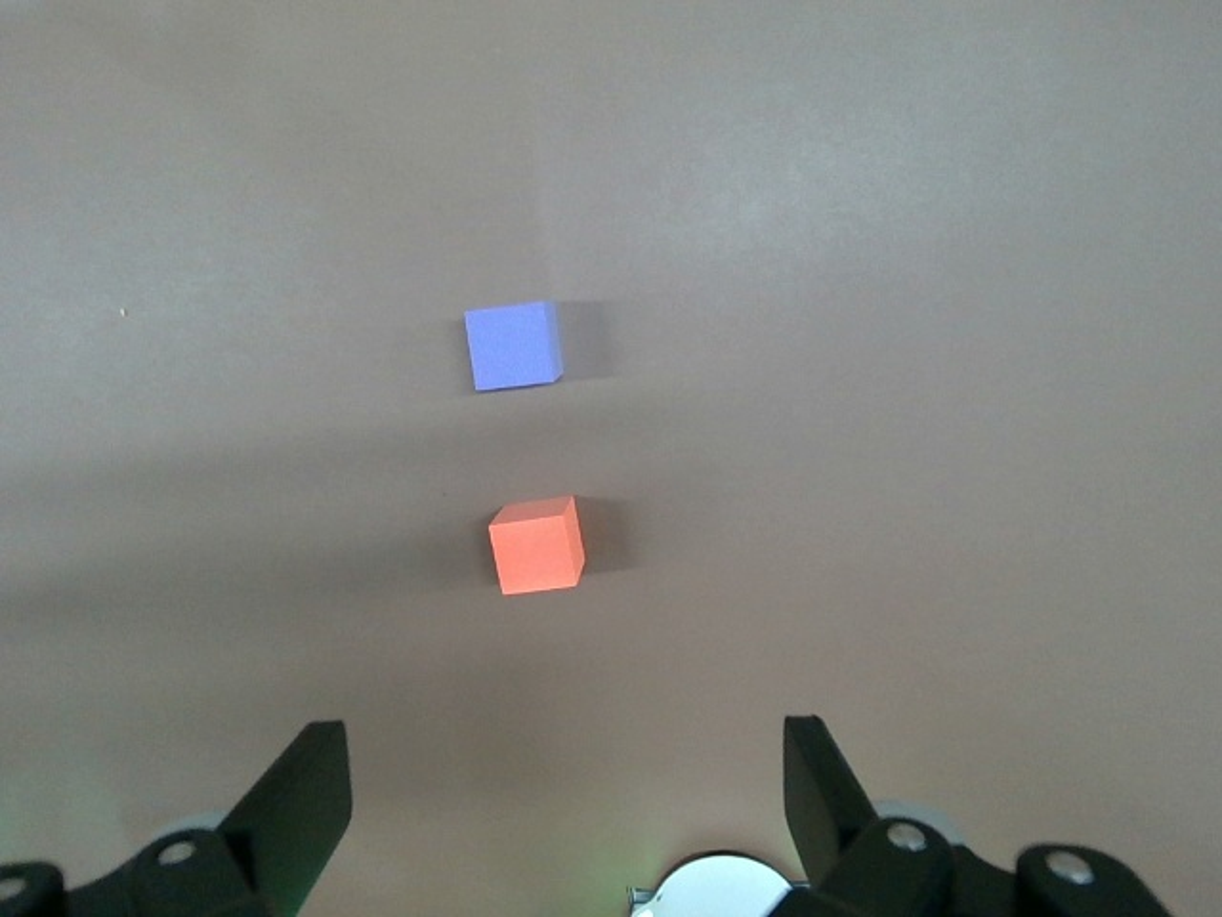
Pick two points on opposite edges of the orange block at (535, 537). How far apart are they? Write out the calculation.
Actual size ≈ 7.5 cm
Opposite edges: (530, 501), (543, 590)
Apparent size = √((543 - 530)² + (590 - 501)²) = 90 px
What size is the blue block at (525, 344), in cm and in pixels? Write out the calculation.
Actual size ≈ 6.6 cm
Opposite edges: (471, 351), (558, 340)
Apparent size = √((558 - 471)² + (351 - 340)²) = 88 px
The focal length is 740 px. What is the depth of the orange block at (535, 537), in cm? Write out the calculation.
Distance from the camera = focal length · actual size / apparent size = 740 · 7.5 / 90 = 61.7 cm
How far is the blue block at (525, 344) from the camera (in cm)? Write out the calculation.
Distance from the camera = focal length · actual size / apparent size = 740 · 6.6 / 88 = 55.5 cm
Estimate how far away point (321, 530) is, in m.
0.662
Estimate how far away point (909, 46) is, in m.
0.540
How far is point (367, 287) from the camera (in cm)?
60.9
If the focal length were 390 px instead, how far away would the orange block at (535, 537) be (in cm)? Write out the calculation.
Distance from the camera = focal length · actual size / apparent size = 390 · 7.5 / 90 = 32.5 cm
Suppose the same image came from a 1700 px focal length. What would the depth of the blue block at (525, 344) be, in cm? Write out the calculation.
Distance from the camera = focal length · actual size / apparent size = 1700 · 6.6 / 88 = 127.5 cm
